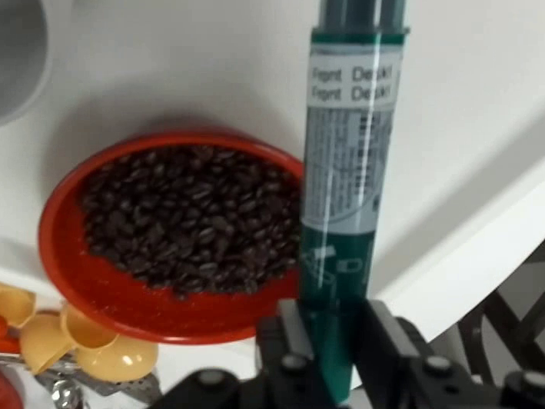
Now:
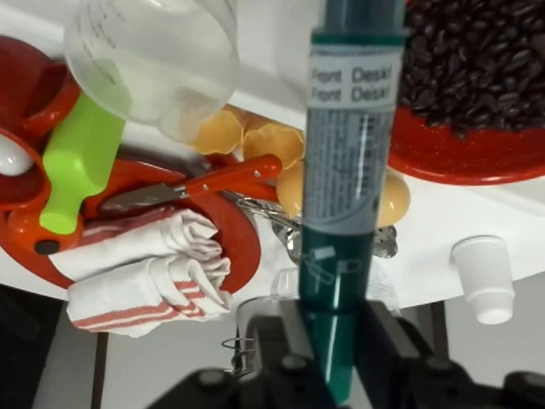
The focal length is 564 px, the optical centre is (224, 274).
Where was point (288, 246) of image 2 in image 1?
[53, 396]
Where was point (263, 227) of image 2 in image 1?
[25, 378]
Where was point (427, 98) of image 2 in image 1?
[141, 263]
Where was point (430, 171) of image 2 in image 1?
[152, 332]
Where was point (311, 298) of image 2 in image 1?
on the gripper
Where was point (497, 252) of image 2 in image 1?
hidden
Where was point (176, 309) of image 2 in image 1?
out of view
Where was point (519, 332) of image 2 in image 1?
out of view
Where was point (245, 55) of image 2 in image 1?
out of view
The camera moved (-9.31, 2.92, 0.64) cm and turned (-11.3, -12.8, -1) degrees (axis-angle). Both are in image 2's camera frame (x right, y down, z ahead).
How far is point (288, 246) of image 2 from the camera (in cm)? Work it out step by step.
In image 1: (53, 396)
Lens distortion: small
With the camera's turn undone = (53, 396) rotated by (11.3, 12.8, 1) degrees = (185, 278)
Parallax in x = 185 - 288 = -103 px
Pixels from centre = 185 - 224 = -39 px
Depth = (focal length * move right - pixels from centre * move ahead) / parallax = (564 * (-9.31) - (-39) * 0.64) / (-103) = (-5250.84 - (-24.96)) / (-103) = -5225.88 / (-103) = 50.7 cm
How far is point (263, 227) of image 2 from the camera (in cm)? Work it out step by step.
In image 1: (25, 378)
Lens distortion: small
With the camera's turn undone = (25, 378) rotated by (11.3, 12.8, 1) degrees = (160, 261)
Parallax in x = 160 - 263 = -103 px
Pixels from centre = 160 - 224 = -64 px
Depth = (focal length * move right - pixels from centre * move ahead) / parallax = (564 * (-9.31) - (-64) * 0.64) / (-103) = (-5250.84 - (-40.96)) / (-103) = -5209.88 / (-103) = 50.6 cm
